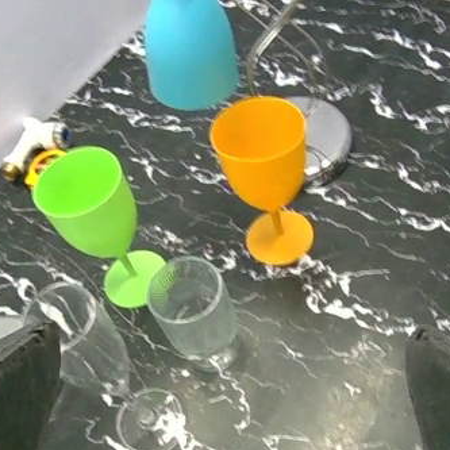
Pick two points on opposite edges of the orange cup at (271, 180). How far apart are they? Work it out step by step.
Actual span ≈ 7.0 cm
Edge pixels: (228, 183), (303, 178)
Span in the image = √((303 − 228)² + (183 − 178)²) = 75 px
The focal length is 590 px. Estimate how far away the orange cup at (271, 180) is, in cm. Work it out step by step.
Depth = focal length × actual span / span in the image = 590 × 7.0 / 75 = 55.1 cm
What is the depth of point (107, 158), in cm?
53.8
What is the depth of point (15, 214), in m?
0.76
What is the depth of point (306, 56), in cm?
82.7
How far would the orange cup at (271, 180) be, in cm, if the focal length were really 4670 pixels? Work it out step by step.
Depth = focal length × actual span / span in the image = 4670 × 7.0 / 75 = 435.9 cm
